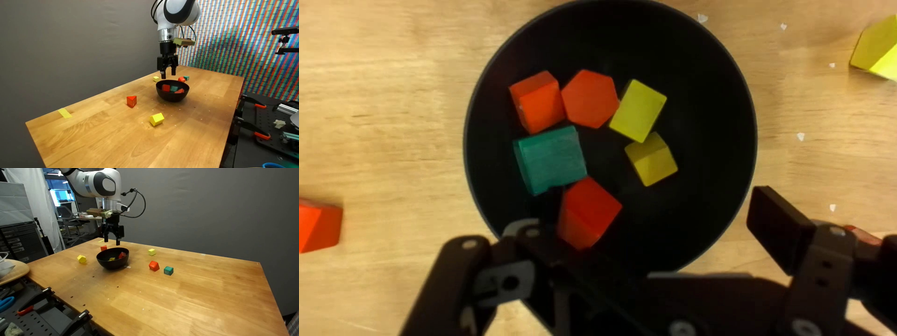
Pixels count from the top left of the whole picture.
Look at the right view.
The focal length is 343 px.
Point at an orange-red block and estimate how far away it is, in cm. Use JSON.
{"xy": [319, 227], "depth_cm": 23.6}
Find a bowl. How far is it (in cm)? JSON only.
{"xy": [713, 139], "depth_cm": 22.7}
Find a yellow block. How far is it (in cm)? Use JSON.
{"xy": [877, 51], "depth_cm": 24.3}
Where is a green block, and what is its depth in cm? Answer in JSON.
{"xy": [554, 158], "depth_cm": 22.9}
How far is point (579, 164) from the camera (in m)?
0.233
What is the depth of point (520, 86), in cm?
21.6
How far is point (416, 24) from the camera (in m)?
0.237
